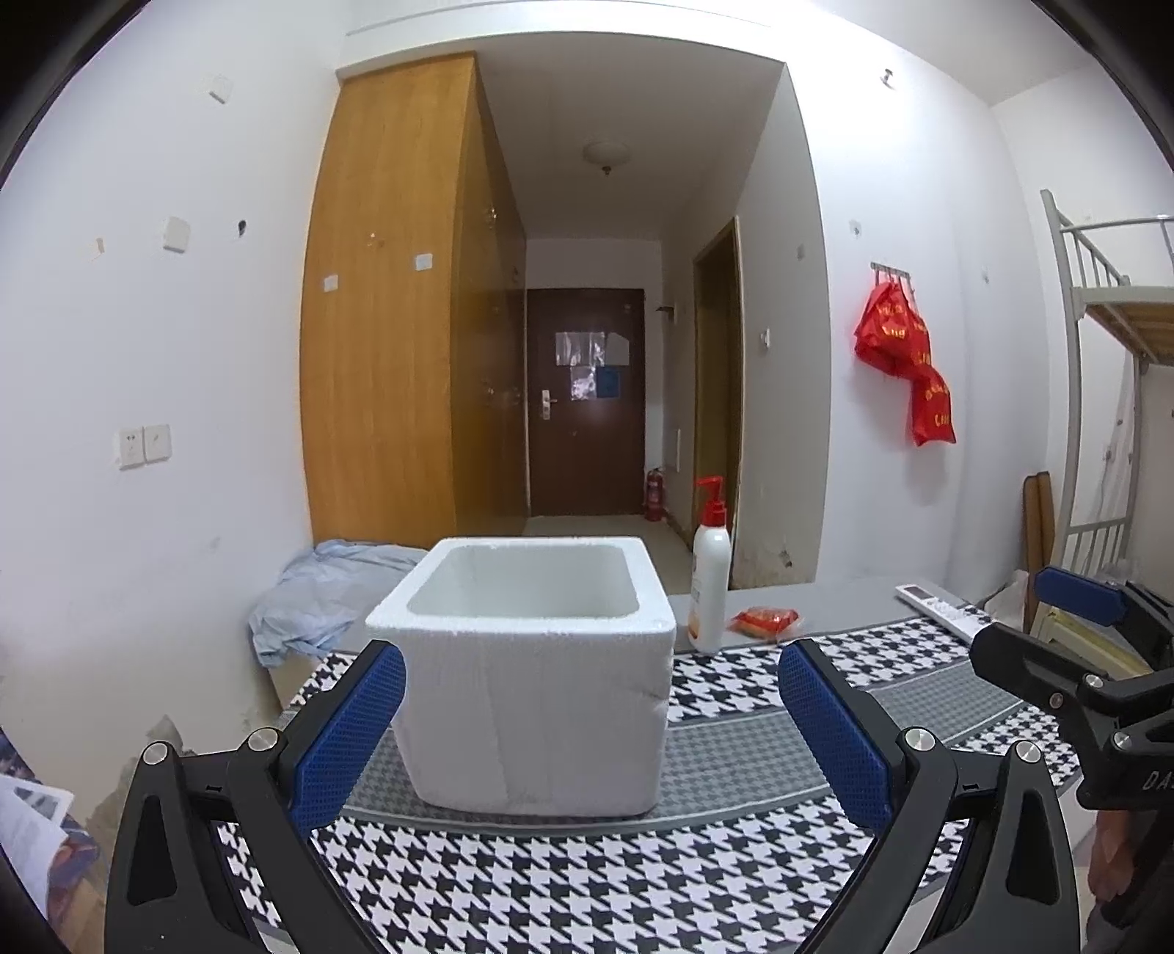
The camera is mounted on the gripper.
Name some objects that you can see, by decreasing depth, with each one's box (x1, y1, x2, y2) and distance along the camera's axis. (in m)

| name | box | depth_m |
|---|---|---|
| brown door | [527, 289, 645, 516] | 3.924 |
| red fire extinguisher | [644, 468, 665, 522] | 3.840 |
| brown door | [694, 223, 744, 533] | 2.672 |
| white ceiling lamp | [583, 139, 631, 175] | 2.005 |
| wooden wardrobe | [301, 54, 526, 547] | 1.367 |
| red plastic bag | [911, 366, 957, 447] | 1.247 |
| light blue cloth | [248, 539, 427, 669] | 1.212 |
| red plastic bag | [855, 280, 930, 380] | 1.159 |
| red snack packet | [727, 607, 800, 642] | 0.503 |
| white remote control | [896, 584, 991, 645] | 0.441 |
| white styrofoam box | [367, 538, 677, 817] | 0.233 |

